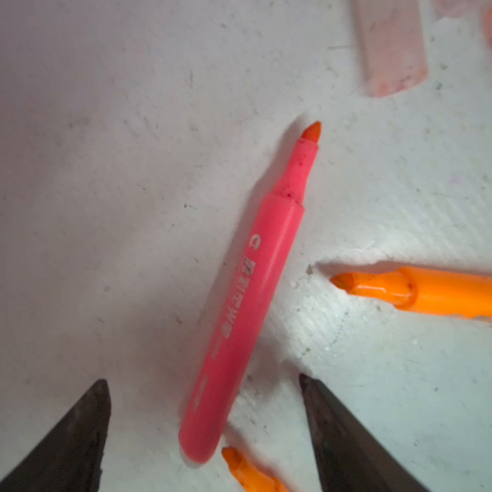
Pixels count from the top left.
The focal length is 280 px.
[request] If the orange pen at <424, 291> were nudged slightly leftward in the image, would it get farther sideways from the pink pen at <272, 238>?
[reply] no
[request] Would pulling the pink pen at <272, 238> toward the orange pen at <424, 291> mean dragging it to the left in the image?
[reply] no
